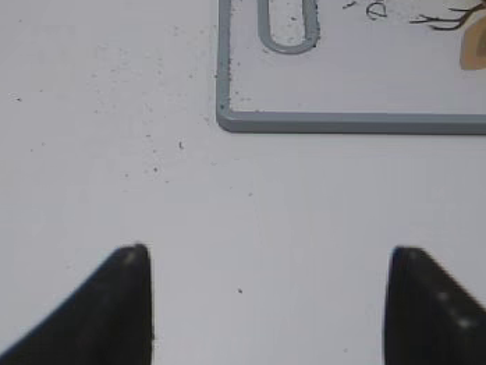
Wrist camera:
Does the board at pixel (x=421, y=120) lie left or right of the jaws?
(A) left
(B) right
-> (B)
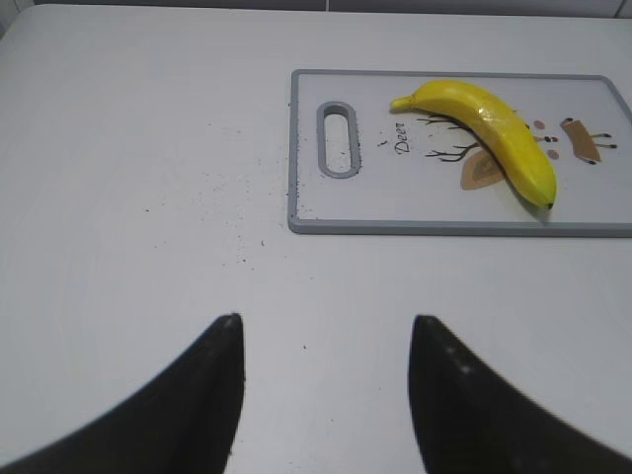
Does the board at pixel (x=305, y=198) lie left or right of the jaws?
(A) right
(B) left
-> (B)
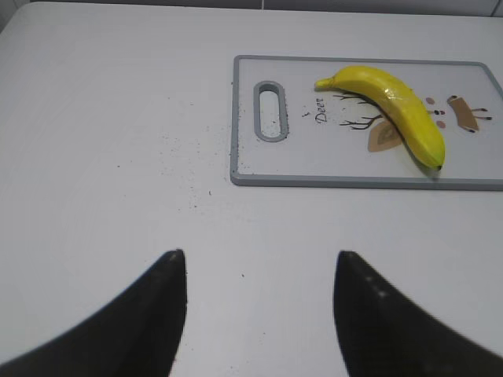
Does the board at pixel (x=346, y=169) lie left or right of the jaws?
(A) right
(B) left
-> (A)
